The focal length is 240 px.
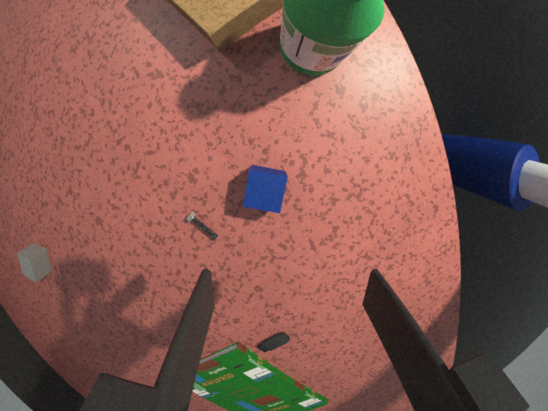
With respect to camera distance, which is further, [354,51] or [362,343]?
[362,343]

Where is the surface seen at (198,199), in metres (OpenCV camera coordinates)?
(-0.069, -0.006, 0.211)

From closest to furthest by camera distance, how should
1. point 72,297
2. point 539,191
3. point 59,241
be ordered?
point 539,191 < point 59,241 < point 72,297

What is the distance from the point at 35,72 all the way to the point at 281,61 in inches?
12.14

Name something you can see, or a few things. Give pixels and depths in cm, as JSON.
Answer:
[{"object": "book", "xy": [251, 384], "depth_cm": 27.8}, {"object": "bottle", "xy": [325, 32], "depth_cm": 9.7}, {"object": "bolt", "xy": [201, 225], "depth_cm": 21.2}, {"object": "plug", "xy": [274, 342], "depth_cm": 25.3}, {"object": "cube", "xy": [265, 188], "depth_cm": 17.9}]

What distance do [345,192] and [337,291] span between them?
0.109 m

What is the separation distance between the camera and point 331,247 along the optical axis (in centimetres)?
22.6

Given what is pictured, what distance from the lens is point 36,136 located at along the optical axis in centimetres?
18.5

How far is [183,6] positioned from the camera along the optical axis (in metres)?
0.127

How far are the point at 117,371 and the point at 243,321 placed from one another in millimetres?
309

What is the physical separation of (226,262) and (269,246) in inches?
1.82

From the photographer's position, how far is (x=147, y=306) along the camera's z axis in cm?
24.9

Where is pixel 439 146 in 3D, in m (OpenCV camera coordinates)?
(0.166, -0.059, 0.197)

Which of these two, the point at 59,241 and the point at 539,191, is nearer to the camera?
the point at 539,191

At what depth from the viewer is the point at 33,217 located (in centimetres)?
21.5

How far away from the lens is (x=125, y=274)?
0.236m

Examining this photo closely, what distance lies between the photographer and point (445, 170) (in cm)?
20.4

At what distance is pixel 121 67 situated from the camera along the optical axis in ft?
0.564
